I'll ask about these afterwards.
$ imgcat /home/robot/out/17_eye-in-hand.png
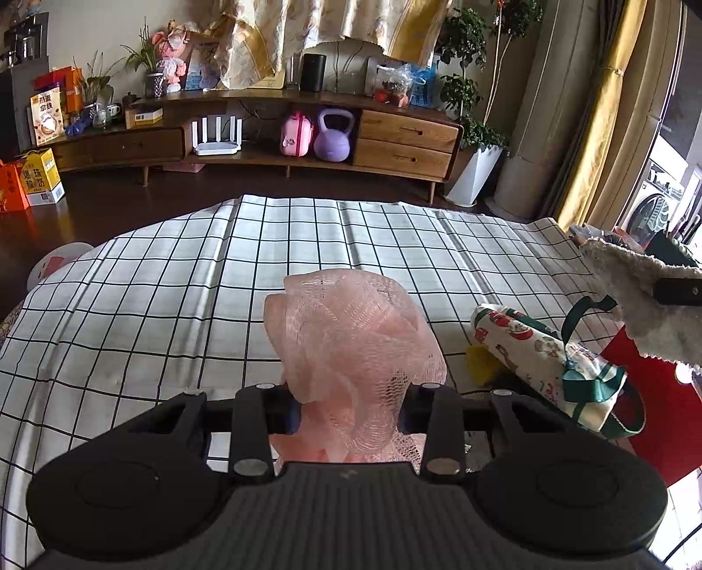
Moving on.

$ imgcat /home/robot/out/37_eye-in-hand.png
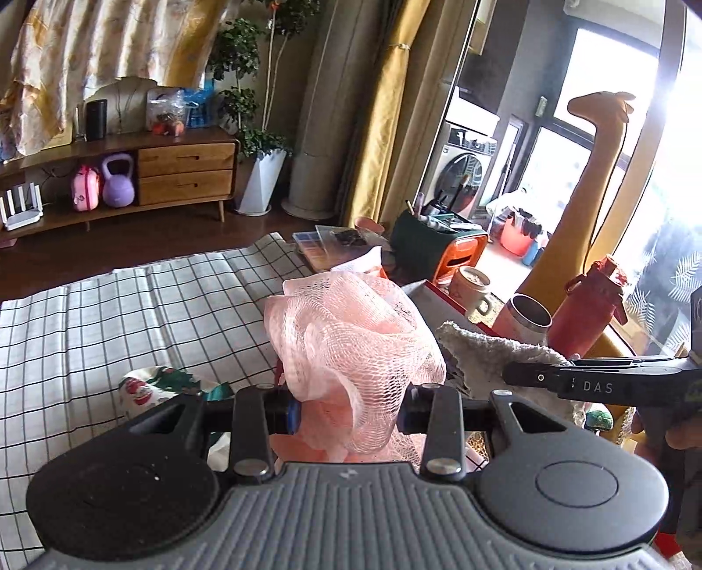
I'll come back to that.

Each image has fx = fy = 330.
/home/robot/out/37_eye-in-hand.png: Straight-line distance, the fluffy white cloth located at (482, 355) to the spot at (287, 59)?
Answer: 1.760 metres
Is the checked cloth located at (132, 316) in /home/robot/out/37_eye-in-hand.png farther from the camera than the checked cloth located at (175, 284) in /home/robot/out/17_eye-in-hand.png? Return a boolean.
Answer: true
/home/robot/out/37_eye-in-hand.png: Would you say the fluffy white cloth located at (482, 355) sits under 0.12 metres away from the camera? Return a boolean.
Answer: false
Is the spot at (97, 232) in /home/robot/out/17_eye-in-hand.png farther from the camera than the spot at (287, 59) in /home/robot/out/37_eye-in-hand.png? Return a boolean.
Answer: false
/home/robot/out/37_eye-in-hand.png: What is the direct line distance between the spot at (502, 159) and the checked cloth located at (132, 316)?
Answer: 2.691 metres
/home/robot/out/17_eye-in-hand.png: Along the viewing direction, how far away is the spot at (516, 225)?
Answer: 0.566 metres
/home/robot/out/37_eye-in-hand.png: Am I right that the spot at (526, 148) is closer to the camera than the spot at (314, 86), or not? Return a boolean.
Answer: false
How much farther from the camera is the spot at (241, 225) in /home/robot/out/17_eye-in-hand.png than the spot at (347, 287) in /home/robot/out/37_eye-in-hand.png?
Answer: 0.273 metres
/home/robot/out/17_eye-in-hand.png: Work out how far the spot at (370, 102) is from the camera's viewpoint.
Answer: 1.364 metres
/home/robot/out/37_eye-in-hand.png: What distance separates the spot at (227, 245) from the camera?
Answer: 1.500 metres
